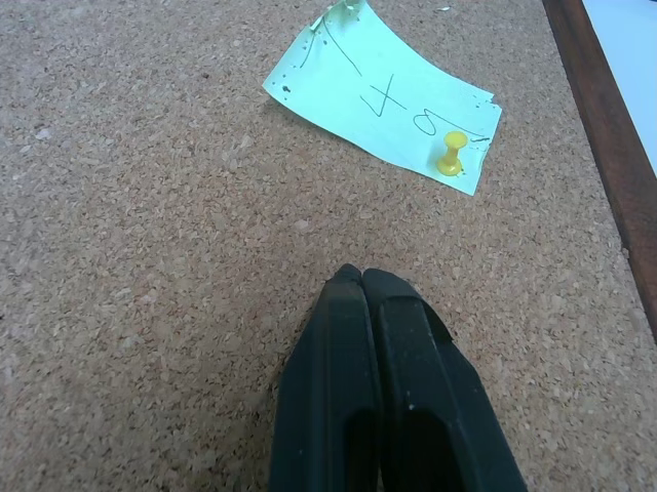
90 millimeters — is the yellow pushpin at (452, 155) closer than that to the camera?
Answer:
No
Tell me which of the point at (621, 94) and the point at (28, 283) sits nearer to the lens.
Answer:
The point at (28, 283)
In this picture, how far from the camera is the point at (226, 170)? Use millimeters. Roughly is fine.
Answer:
119 millimeters
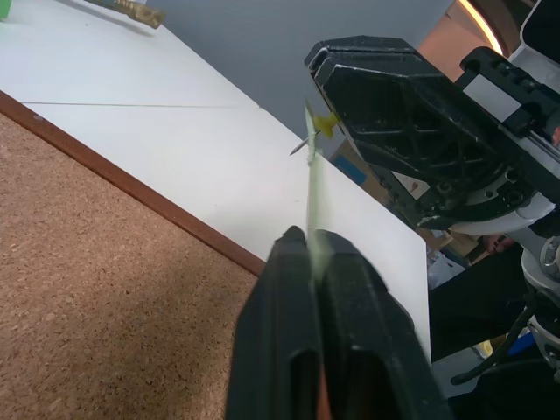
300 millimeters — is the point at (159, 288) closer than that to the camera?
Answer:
Yes
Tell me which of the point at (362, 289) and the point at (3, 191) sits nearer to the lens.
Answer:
The point at (362, 289)
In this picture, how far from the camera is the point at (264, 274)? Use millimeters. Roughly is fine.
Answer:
74 millimeters
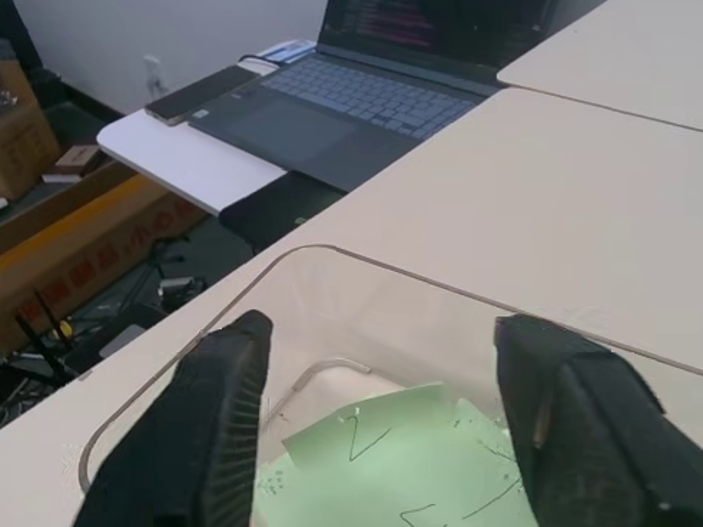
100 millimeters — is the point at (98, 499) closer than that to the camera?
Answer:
Yes
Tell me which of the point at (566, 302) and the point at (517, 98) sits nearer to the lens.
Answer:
The point at (566, 302)
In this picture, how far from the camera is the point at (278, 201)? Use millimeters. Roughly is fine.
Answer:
568 millimeters
